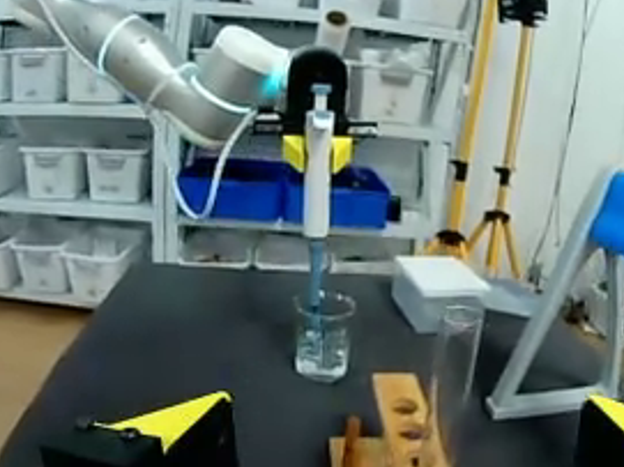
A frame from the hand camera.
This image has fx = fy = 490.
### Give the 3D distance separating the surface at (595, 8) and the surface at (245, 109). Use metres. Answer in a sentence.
The surface at (595, 8) and the surface at (245, 109) sit about 2.55 m from each other.

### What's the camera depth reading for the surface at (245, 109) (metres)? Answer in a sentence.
The estimated depth of the surface at (245, 109) from the camera is 0.68 m.

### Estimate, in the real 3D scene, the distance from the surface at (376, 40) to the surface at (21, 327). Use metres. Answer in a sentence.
Between the surface at (376, 40) and the surface at (21, 327), the distance is 2.08 m.

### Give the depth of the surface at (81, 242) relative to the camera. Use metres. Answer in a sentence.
The camera sees the surface at (81, 242) at a depth of 2.13 m.

